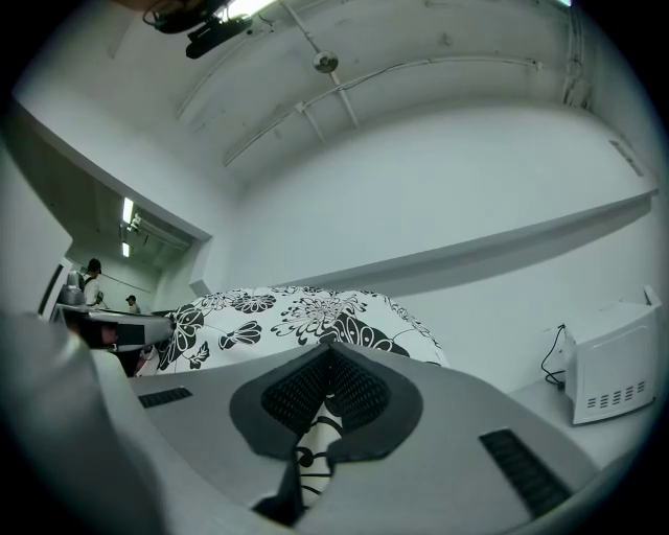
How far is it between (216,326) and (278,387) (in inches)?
5.87

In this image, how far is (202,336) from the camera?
0.449 feet

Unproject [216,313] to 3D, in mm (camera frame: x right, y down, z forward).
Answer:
(-152, 64, 172)

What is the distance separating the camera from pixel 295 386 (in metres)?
0.070

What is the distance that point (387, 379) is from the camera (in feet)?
0.200

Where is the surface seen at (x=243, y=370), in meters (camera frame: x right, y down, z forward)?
(-0.046, 0.053, 0.064)

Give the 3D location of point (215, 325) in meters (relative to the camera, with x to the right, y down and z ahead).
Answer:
(-0.142, 0.073, 0.156)

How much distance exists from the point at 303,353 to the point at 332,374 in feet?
0.094

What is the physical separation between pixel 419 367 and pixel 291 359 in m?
0.070

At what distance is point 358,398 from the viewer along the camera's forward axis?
0.241ft

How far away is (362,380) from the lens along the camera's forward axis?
0.073 m

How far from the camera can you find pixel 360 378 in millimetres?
74

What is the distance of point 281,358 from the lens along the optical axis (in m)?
0.081

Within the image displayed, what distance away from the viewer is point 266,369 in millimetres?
69

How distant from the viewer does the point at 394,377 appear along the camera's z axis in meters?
0.061

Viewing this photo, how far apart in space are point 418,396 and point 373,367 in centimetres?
2.9
